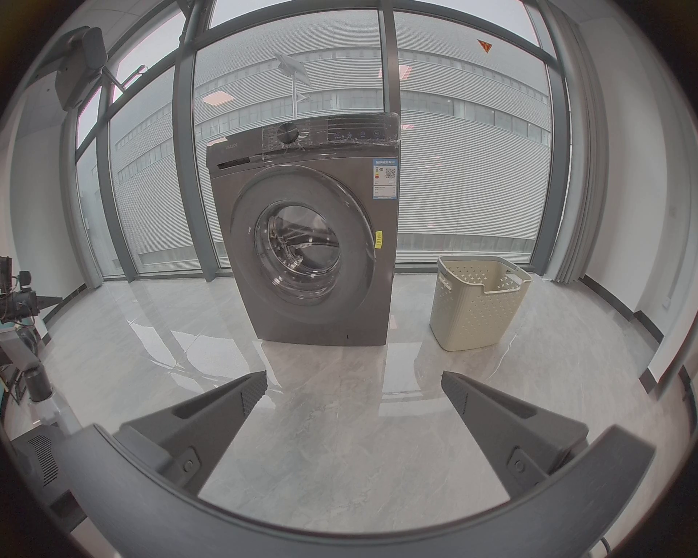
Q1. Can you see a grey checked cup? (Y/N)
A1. N.

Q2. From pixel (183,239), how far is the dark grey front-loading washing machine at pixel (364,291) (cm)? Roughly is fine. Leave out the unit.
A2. 176

